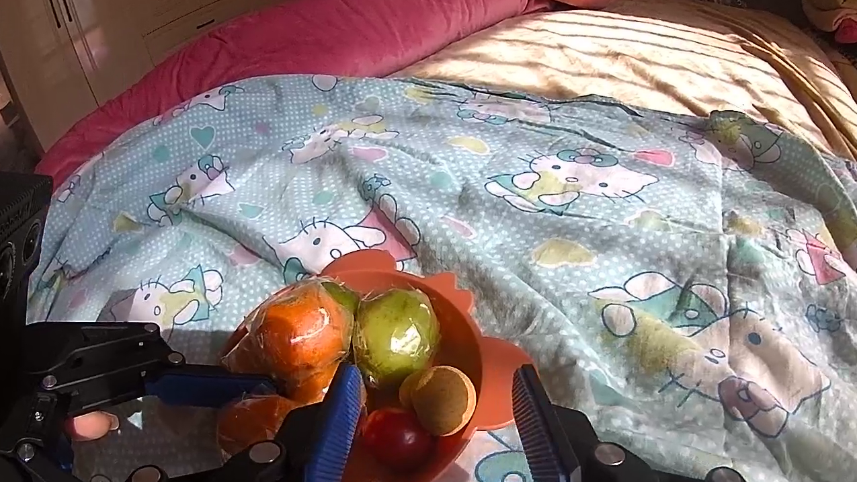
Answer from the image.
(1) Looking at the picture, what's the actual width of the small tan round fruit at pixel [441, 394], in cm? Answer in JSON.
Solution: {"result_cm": 2.5}
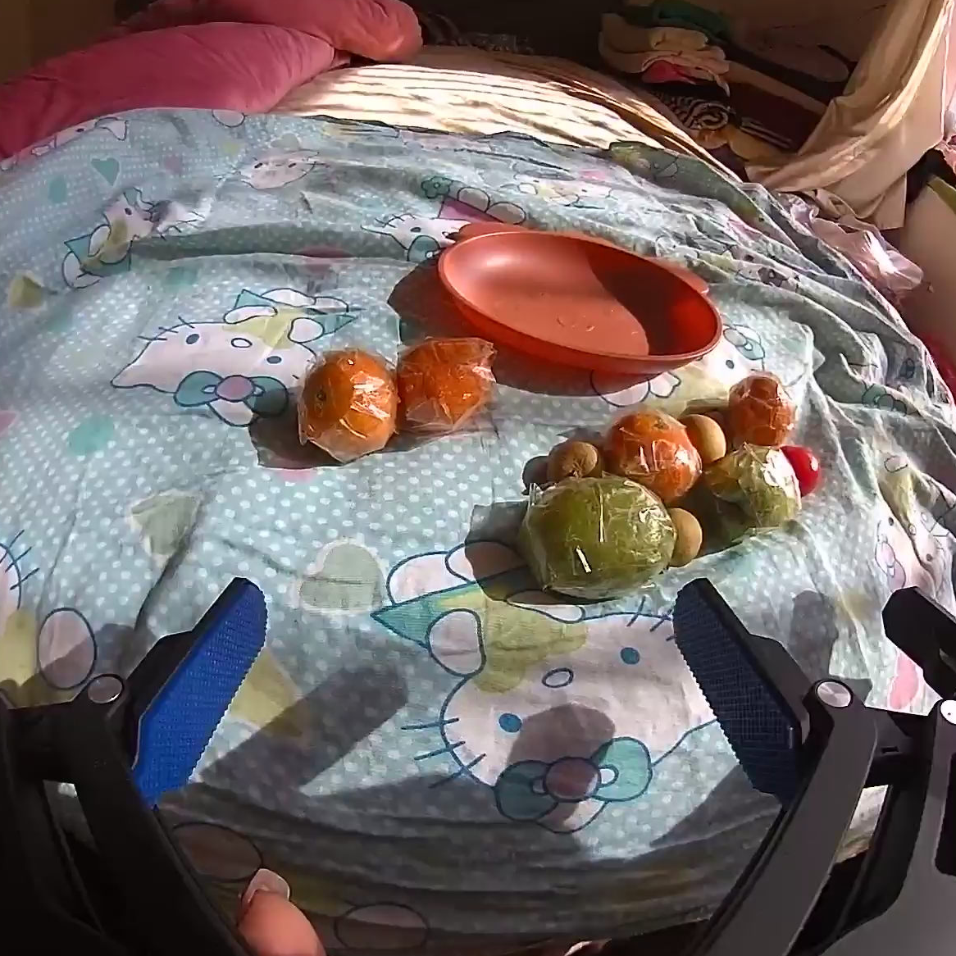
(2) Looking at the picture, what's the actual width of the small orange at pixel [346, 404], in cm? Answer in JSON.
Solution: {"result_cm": 3.6}
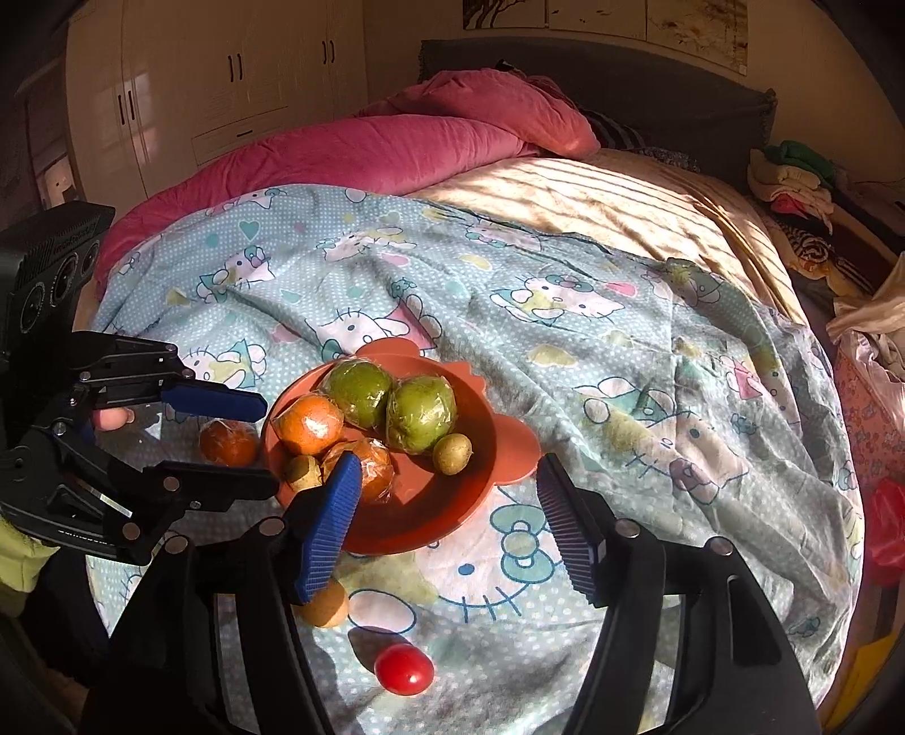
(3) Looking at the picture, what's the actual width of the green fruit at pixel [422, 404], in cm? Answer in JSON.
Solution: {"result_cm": 4.0}
